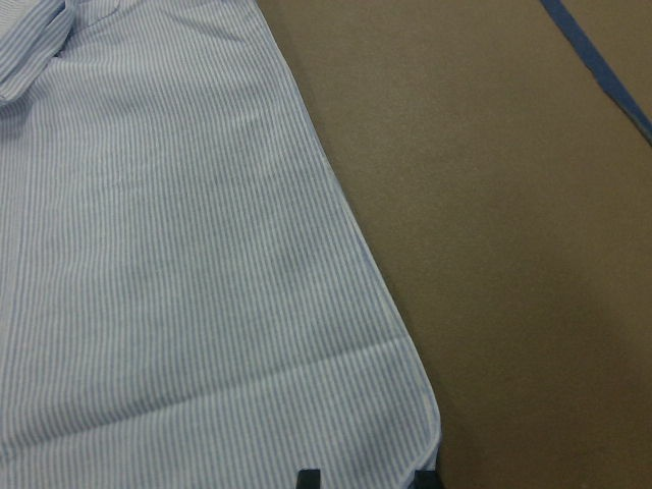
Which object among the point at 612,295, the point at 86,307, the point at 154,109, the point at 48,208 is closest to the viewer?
the point at 612,295

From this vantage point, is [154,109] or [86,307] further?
[154,109]

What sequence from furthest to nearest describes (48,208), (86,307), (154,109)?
(154,109) > (48,208) > (86,307)

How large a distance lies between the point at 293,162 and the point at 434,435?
5.17 inches

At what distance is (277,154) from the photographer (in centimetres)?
22.7

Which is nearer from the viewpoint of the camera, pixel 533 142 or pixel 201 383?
pixel 201 383

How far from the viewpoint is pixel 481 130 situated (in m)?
0.221

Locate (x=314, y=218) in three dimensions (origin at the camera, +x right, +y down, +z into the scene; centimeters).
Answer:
(-0.6, -1.1, 20.9)

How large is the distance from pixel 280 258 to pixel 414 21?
0.156 metres

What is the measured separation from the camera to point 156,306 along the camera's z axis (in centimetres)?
20.2

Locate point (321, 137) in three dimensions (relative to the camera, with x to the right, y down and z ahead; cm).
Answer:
(-0.3, -5.2, 23.3)

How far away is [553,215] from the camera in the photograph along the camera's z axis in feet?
0.644

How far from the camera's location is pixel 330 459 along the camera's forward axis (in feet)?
0.534

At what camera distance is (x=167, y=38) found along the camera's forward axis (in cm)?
28.2

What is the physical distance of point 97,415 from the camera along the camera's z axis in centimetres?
18.3

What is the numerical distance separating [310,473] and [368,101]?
172 millimetres

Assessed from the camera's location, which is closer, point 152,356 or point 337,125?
point 152,356

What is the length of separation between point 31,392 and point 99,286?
0.049m

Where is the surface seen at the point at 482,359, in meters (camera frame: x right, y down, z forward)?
(0.057, 0.043, 0.174)

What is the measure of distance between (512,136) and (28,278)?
233 mm

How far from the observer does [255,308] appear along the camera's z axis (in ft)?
0.638

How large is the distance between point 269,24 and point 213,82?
0.053 metres

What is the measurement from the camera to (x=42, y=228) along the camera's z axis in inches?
9.03
